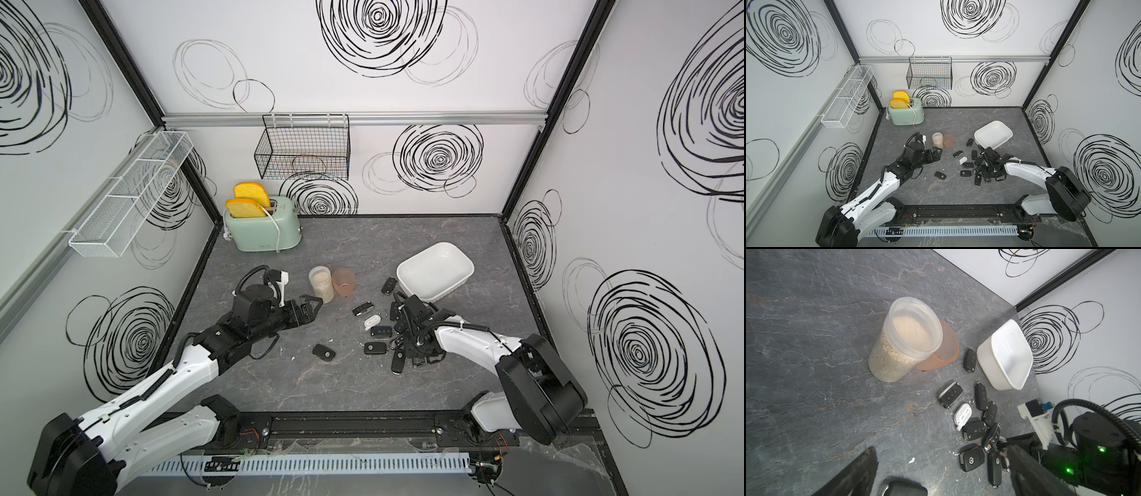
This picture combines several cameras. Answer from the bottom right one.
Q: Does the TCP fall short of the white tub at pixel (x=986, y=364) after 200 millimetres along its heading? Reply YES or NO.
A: YES
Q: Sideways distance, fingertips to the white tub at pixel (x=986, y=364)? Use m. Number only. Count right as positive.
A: +0.125
